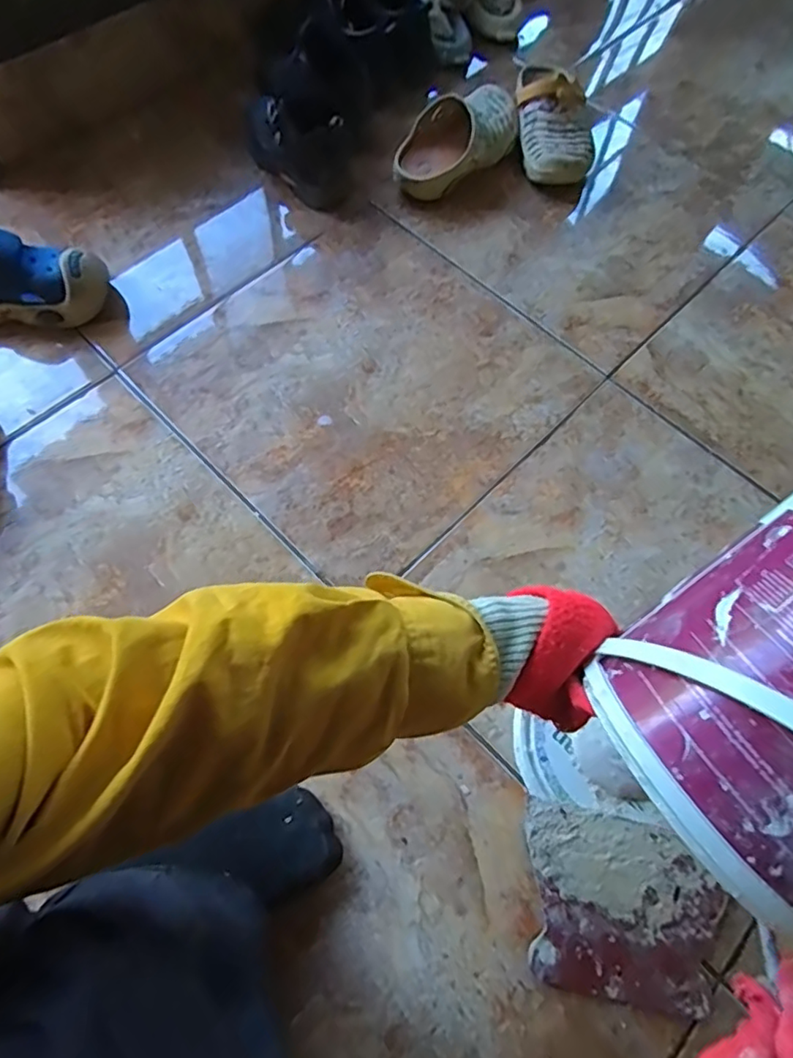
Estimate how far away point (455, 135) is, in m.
0.735
